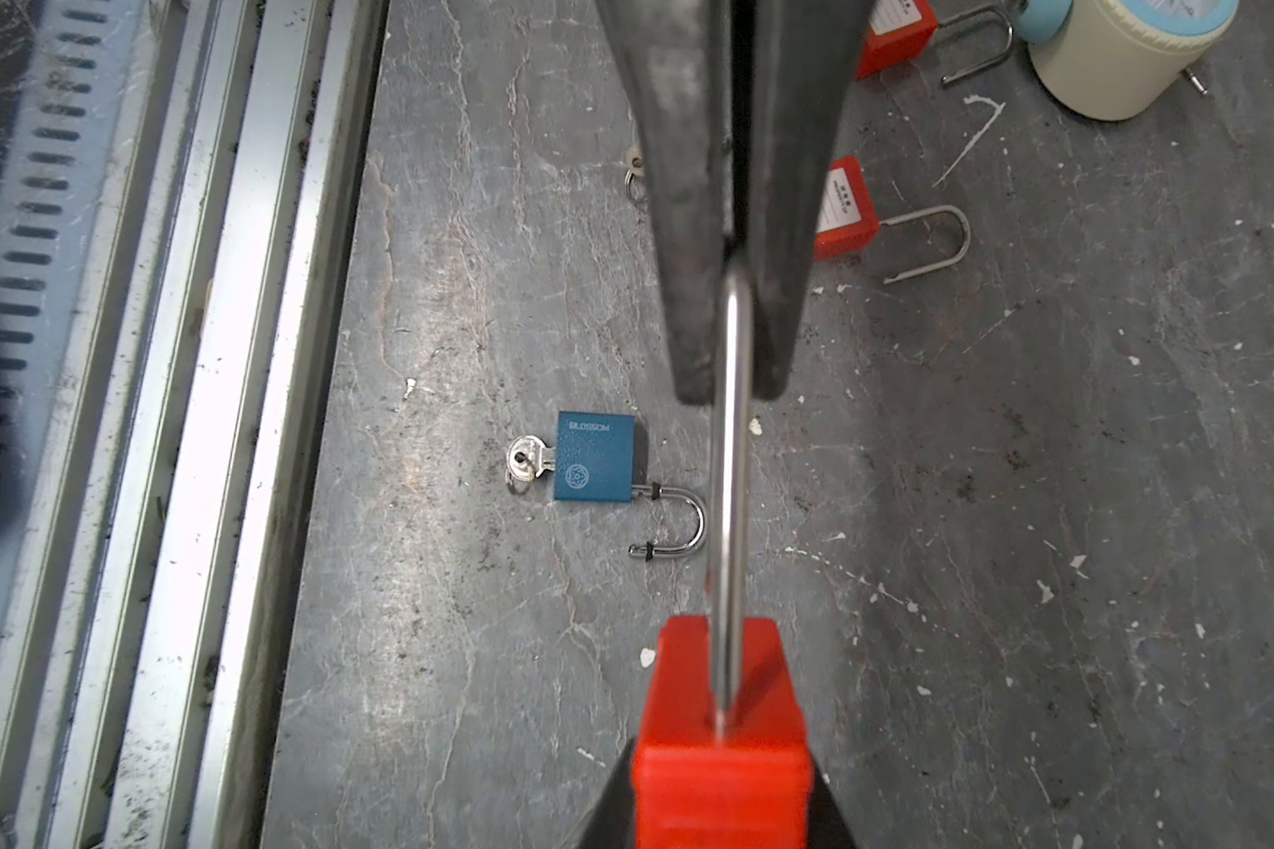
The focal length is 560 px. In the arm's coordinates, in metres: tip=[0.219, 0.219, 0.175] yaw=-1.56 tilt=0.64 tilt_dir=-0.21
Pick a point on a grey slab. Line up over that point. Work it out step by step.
Grey slab: pixel (1211, 381)
Going straight down, the gripper lands at: (710, 763)
Gap right in the image ≈ 0.313 m
Gap up in the image ≈ 0.115 m
Image right, in the arm's axes = (cos(yaw), sin(yaw)) = (cos(-1.56), sin(-1.56)) = (0.011, -1.000)
Image up, in the arm's axes = (-sin(yaw), cos(yaw)) = (1.000, 0.011)
Move = gap right × image right + gap up × image up = 0.313 × (0.011, -1.000) + 0.115 × (1.000, 0.011) = (0.118, -0.312) m
Target = tip + move = (0.219, 0.219) + (0.118, -0.312) = (0.337, -0.093) m
Distance to move = √(0.118² + (-0.312)²) = 0.334 m
Lined up already (within 0.02 m)? 0.334 ≥ 0.02, so no
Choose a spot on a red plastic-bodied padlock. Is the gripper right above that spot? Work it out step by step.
Red plastic-bodied padlock: pixel (902, 26)
Going straight down, the gripper lands at: (710, 763)
Gap right in the image ≈ 0.126 m
Gap up in the image ≈ 0.283 m
Image right, in the arm's axes = (cos(yaw), sin(yaw)) = (cos(-1.56), sin(-1.56)) = (0.011, -1.000)
Image up, in the arm's axes = (-sin(yaw), cos(yaw)) = (1.000, 0.011)
Move = gap right × image right + gap up × image up = 0.126 × (0.011, -1.000) + 0.283 × (1.000, 0.011) = (0.284, -0.123) m
Target = tip + move = (0.219, 0.219) + (0.284, -0.123) = (0.503, 0.096) m
Distance to move = √(0.284² + (-0.123)²) = 0.309 m
Lined up (within 0.02 m)? 0.309 ≥ 0.02, so no
